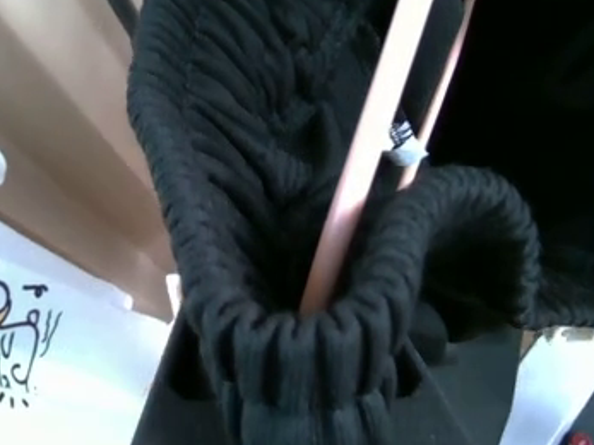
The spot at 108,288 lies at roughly 854 millimeters from the camera.
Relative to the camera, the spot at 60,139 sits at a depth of 752 millimeters.
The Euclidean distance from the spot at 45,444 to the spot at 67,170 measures 456 millimeters.
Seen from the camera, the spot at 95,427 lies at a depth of 559 millimeters.
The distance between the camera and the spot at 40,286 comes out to 588 millimeters.
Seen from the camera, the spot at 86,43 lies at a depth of 700 millimeters.
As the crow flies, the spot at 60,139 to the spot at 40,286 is 255 millimeters.
